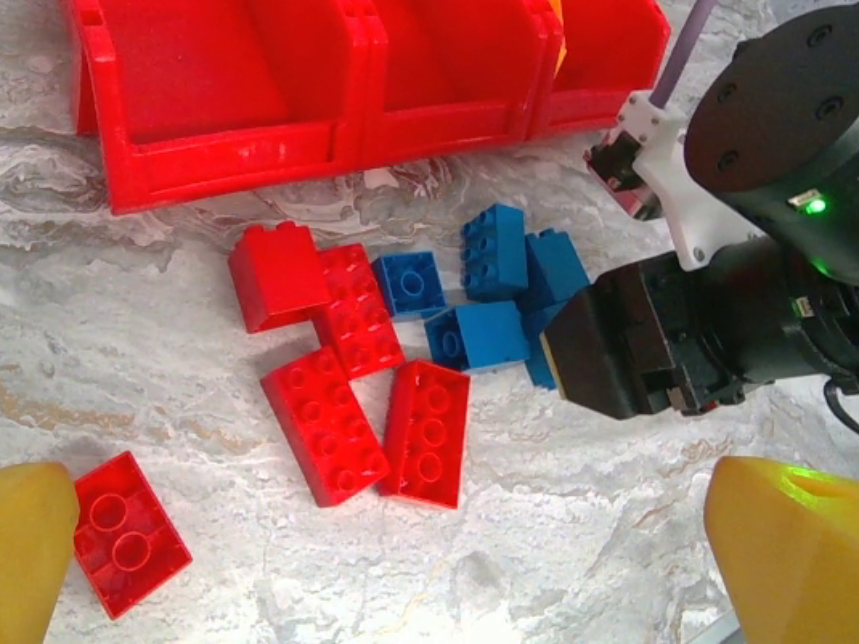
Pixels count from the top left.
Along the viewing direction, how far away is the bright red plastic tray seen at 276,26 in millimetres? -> About 338 mm.
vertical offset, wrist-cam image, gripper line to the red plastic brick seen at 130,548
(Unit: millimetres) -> 119 mm down.
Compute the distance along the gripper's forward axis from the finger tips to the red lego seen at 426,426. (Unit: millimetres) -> About 165 mm.
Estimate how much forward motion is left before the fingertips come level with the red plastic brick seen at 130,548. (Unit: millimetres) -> About 88 mm.
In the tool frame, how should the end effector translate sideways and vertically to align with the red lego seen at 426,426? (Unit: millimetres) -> 19 mm to the right, then 127 mm down.
